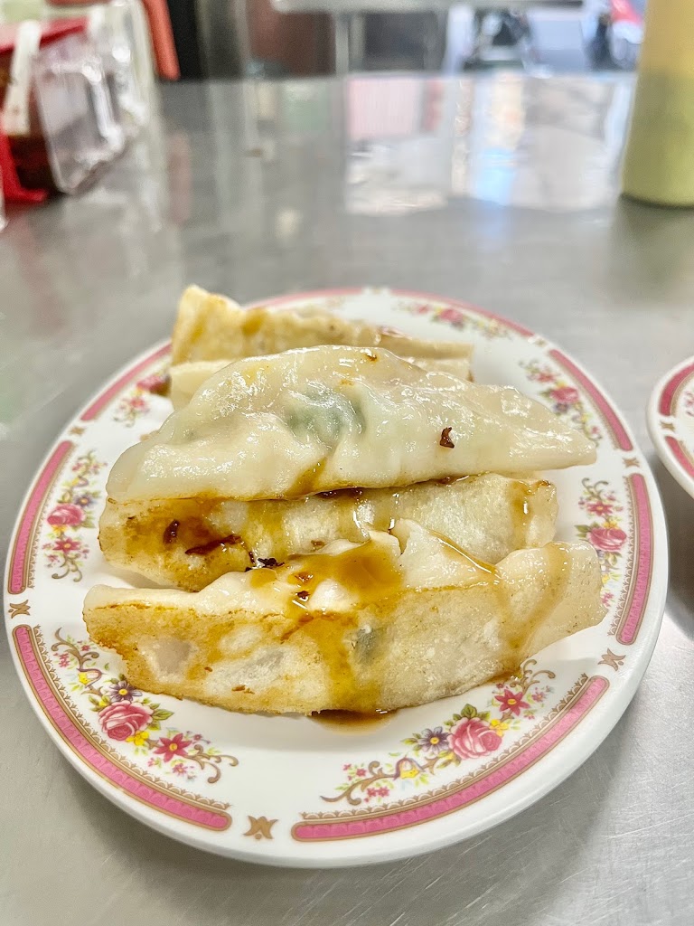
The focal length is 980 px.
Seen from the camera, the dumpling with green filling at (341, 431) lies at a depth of 22.6 cm.
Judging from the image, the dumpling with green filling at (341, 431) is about 10.6 cm long.
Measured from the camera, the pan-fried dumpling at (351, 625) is 19.4 cm away.
